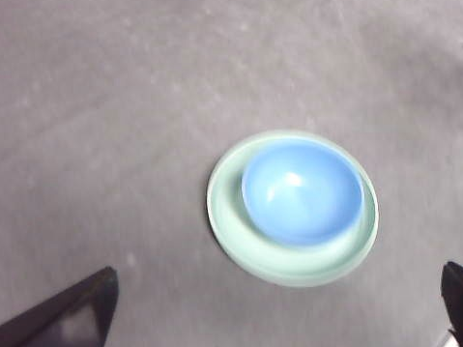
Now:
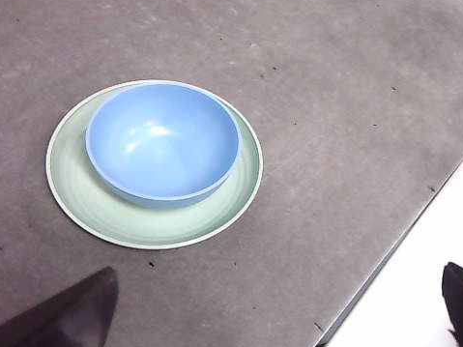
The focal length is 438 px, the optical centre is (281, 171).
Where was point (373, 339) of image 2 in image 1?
out of view
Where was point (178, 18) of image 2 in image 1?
[240, 97]
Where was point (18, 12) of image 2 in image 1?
[99, 99]
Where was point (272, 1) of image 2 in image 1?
[327, 71]
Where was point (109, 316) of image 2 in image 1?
on the gripper
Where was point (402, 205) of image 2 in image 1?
hidden
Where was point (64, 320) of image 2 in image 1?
on the gripper
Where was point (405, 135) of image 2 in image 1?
[459, 214]
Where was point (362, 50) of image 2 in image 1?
[417, 120]
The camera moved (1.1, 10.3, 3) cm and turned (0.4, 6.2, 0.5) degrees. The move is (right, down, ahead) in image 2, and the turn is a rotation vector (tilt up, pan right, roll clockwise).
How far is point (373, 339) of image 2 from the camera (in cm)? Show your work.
Same point in image 1: out of view, so can't triangulate
Estimated depth: about 39.7 cm
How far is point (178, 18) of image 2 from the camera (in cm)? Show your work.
Same point in image 1: (240, 97)
Lens distortion: small
With the camera's turn undone = (240, 97) rotated by (-0.4, -6.2, -0.5) degrees = (191, 100)
Disparity in y = 100 - 18 = 82 px
Pixels from centre = 100 - 171 = -71 px
Depth = (focal length * move down - pixels from centre * move ahead) / disparity = (438 * 10.3 - (-71) * 3) / 82 = (4511.4 - (-213)) / 82 = 4724.4 / 82 = 57.6 cm
